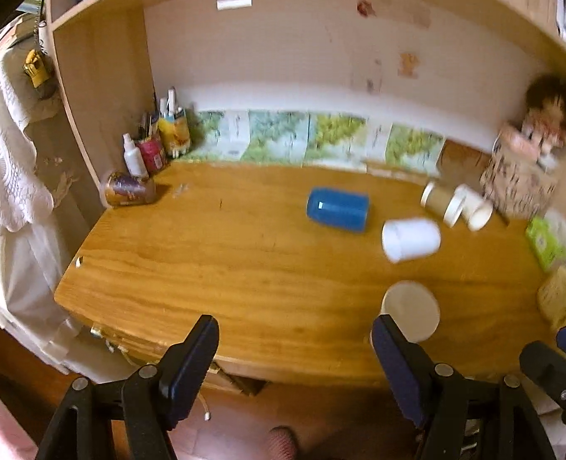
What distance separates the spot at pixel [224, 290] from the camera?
0.363m.

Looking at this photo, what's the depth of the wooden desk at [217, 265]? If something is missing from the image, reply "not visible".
0.395m.

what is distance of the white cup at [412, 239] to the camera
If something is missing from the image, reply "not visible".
0.368m.

